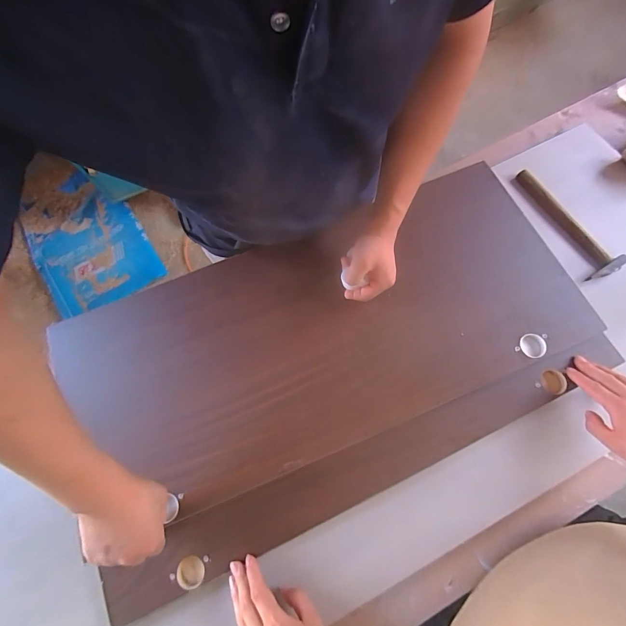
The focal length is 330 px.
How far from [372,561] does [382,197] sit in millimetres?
499

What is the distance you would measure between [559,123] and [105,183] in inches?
56.72

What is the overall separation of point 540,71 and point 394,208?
2112mm

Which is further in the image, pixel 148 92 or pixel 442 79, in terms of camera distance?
pixel 442 79

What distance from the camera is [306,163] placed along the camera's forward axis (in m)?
0.319

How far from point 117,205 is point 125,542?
154.6 centimetres

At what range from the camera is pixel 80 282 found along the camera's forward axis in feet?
4.776

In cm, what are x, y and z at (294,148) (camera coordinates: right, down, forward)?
(-1.6, -14.3, 28.8)

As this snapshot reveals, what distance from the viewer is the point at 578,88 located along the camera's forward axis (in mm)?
1788

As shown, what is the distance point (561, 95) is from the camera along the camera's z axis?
180.0 cm

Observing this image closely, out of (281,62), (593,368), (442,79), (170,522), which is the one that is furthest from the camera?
(593,368)

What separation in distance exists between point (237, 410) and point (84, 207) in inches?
58.81

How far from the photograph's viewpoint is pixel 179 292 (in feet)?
1.824

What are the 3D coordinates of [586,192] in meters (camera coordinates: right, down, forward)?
(0.526, -0.231, 0.639)

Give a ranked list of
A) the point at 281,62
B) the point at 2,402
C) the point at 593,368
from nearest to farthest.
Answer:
the point at 281,62
the point at 2,402
the point at 593,368

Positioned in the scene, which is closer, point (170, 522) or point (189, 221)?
point (170, 522)

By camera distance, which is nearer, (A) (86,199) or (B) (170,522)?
(B) (170,522)

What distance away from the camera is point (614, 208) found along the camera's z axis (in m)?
0.624

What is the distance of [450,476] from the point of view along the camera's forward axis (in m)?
0.487

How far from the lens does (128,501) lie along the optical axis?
364mm

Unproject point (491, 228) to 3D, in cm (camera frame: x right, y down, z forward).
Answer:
(31.2, -14.7, 58.2)

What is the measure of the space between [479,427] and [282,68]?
49.7 cm

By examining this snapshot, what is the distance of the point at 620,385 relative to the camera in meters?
0.450
